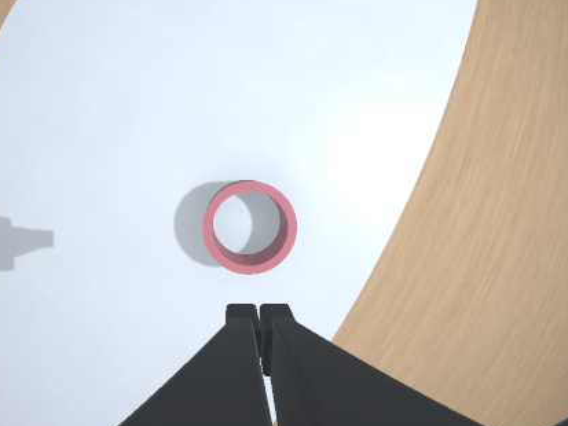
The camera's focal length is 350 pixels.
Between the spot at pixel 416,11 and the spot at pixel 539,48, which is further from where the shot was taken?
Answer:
The spot at pixel 539,48.
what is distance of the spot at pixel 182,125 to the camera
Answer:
362 millimetres.
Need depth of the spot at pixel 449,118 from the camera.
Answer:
1130 millimetres.
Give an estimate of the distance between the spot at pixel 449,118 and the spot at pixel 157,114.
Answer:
1096 millimetres.
